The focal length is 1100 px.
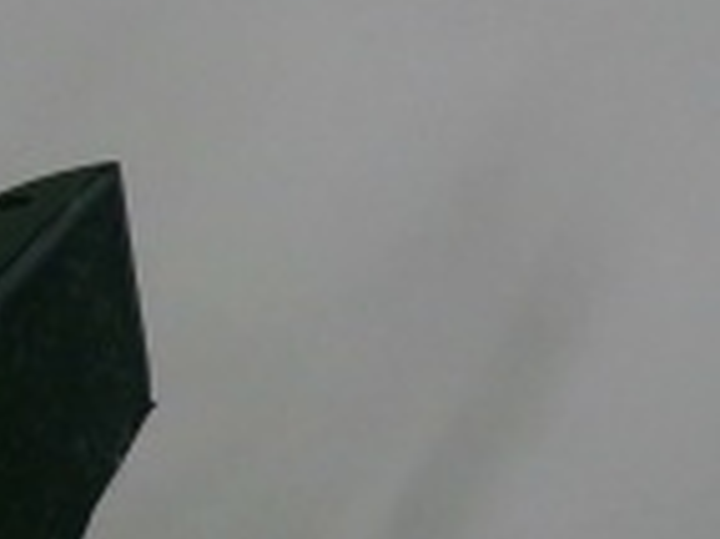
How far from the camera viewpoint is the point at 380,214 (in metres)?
0.198

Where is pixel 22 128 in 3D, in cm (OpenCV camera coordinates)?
(-6.2, -2.6, 21.0)

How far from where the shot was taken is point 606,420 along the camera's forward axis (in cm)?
18.3

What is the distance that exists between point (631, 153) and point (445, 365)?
54 mm

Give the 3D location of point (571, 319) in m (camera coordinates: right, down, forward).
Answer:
(0.037, 0.009, 0.190)

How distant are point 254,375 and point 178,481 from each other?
0.021 m

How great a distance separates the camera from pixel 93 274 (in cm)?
9.7

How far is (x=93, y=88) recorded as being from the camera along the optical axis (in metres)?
0.212

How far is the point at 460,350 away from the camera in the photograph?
0.189m

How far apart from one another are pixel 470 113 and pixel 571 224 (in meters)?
0.029

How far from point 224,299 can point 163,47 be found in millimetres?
54

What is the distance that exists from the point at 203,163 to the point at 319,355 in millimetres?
43

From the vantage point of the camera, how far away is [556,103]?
0.204 meters

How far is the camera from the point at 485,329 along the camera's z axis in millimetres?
190

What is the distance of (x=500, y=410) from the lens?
0.606 feet

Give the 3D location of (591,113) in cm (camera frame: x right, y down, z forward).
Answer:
(4.4, -2.9, 20.3)

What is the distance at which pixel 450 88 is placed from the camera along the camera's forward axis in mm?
206

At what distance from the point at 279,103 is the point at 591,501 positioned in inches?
3.64
